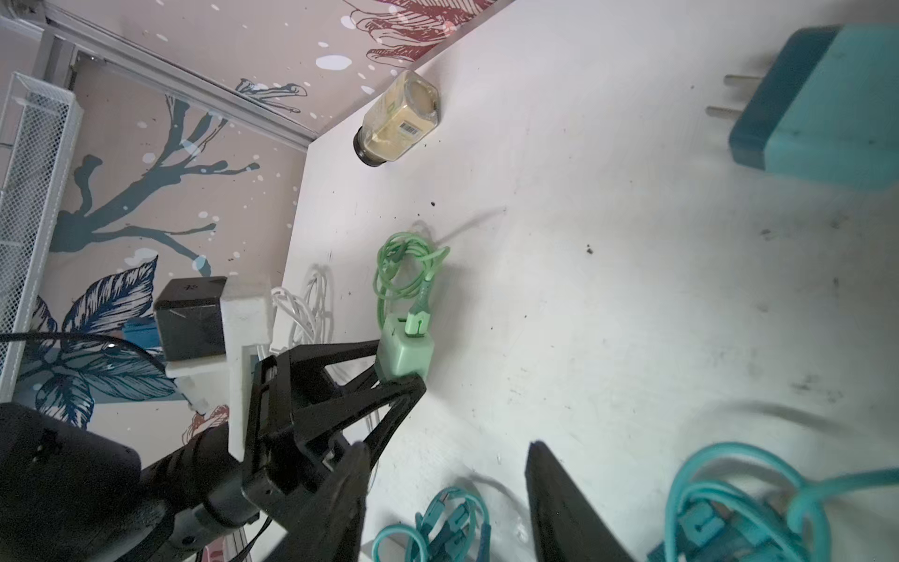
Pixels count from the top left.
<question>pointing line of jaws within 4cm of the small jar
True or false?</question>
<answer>False</answer>
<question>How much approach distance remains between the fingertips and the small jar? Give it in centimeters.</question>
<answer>Approximately 26.8cm.</answer>
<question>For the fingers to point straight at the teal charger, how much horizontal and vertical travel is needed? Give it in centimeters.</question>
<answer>Adjust 12.5cm to the right and 8.2cm up.</answer>
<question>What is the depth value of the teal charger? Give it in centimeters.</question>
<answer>Roughly 10.5cm.</answer>
